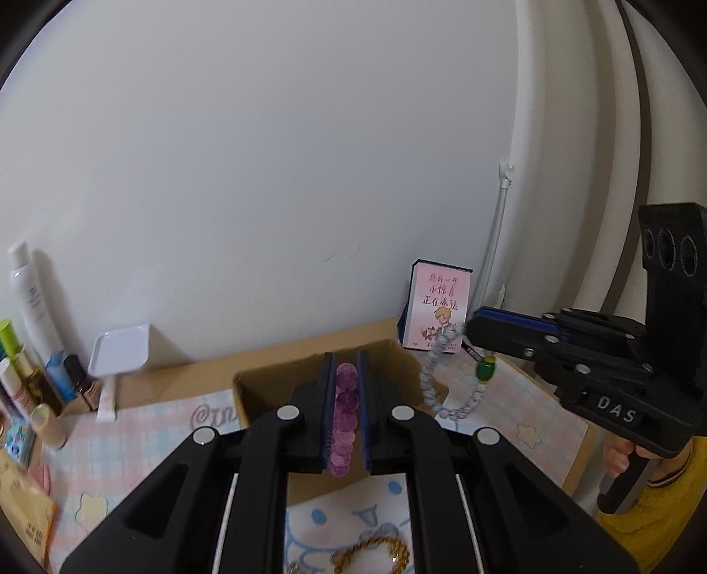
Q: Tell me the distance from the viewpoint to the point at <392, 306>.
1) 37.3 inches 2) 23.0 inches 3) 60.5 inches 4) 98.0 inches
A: 2)
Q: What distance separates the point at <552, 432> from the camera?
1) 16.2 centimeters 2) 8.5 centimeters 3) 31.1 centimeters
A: 3)
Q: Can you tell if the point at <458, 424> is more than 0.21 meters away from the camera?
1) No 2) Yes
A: 2)
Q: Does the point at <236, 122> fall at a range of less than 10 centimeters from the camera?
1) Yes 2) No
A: 2)
